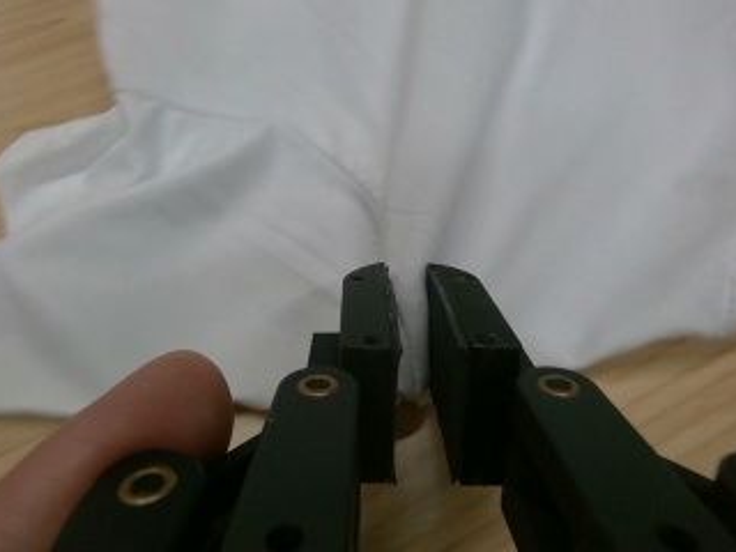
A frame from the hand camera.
The surface at x=679, y=325 is at a depth of 4.6 inches.
Of the surface at x=518, y=175 and the surface at x=691, y=373, the more distant from the viewpoint is the surface at x=518, y=175.
The Euclidean distance from the surface at x=445, y=146 to the surface at x=518, y=175 measures 0.8 inches.
Looking at the surface at x=619, y=346 and the surface at x=445, y=146, the one further back is the surface at x=445, y=146.
Seen from the camera, the surface at x=695, y=309 lies at a depth of 4.7 inches.
The surface at x=169, y=152 appears at a camera distance of 5.8 inches.
The distance of the surface at x=695, y=309 from the surface at x=691, y=373 is about 0.7 inches.
From the surface at x=619, y=346 to the surface at x=169, y=152 it is 5.2 inches.
